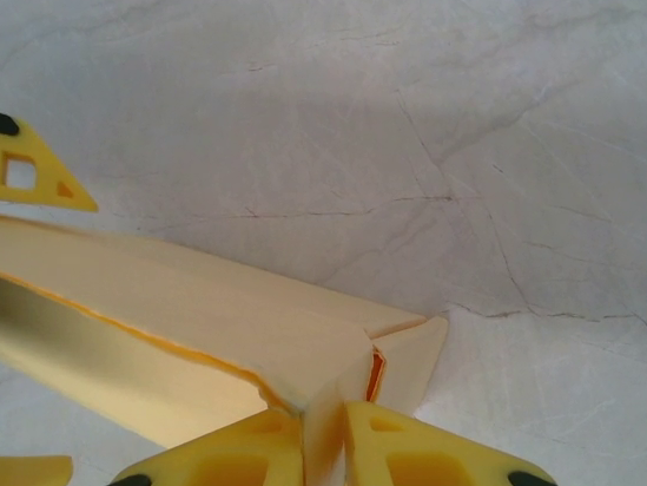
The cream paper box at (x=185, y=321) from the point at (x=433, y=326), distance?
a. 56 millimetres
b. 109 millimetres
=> b. 109 millimetres
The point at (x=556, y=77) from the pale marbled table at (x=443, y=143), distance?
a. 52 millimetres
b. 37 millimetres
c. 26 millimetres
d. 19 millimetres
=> a. 52 millimetres
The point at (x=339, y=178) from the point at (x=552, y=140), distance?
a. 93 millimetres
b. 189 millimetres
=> a. 93 millimetres
